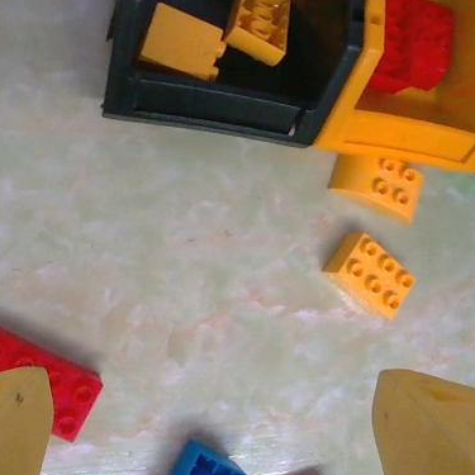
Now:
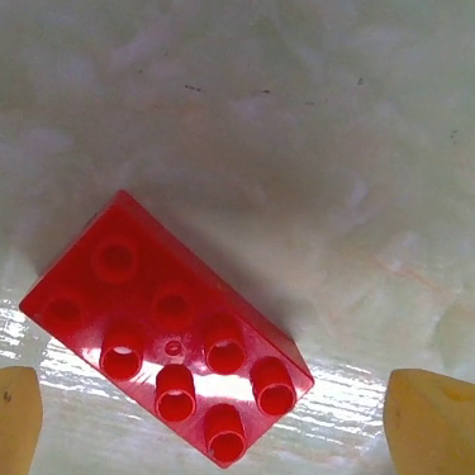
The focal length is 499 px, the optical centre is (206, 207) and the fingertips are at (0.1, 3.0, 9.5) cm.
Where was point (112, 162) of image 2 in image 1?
out of view
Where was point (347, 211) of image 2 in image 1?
[105, 304]
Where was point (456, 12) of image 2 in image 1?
[125, 206]
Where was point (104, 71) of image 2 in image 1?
out of view
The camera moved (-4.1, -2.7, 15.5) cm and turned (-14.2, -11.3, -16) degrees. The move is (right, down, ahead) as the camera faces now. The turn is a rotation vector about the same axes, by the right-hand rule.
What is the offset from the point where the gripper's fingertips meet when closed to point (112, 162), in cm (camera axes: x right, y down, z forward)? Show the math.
Match in image 1: out of view, so can't triangulate
Depth by eye ~ 12.1 cm
Right of the camera = (x - centre x) * depth / focal length = (112 - 206) * 12.1 / 499 = -2.3 cm
Down from the camera = (y - centre y) * depth / focal length = (162 - 207) * 12.1 / 499 = -1.1 cm
Offset = (right, down, depth) - fingertips = (-2.3, -1.1, 12.1) - (0.1, 3.0, 9.5) = (-2.4, -4.1, 2.6) cm
Would the fingertips close on that exact spot? no
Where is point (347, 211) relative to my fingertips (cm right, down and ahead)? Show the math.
Match in image 1: (105, 304)
Lens distortion: small
Corrected for the turn = (105, 304) rotated by (14.2, 11.3, 16) degrees = (200, 163)
Parallax in x = 200 - 347 = -147 px
Pixels from centre = 200 - 206 = -6 px
Depth = (focal length * move right - pixels from centre * move ahead) / parallax = (499 * (-4.1) - (-6) * 15.5) / (-147) = (-2045.9 - (-93)) / (-147) = -1952.9 / (-147) = 13.3 cm
Right of the camera = (x - centre x) * depth / focal length = (347 - 206) * 13.3 / 499 = 3.8 cm
Down from the camera = (y - centre y) * depth / focal length = (211 - 207) * 13.3 / 499 = 0.1 cm
Offset = (right, down, depth) - fingertips = (3.8, 0.1, 13.3) - (0.1, 3.0, 9.5) = (3.7, -2.9, 3.8) cm
Would the fingertips close on that exact spot? no
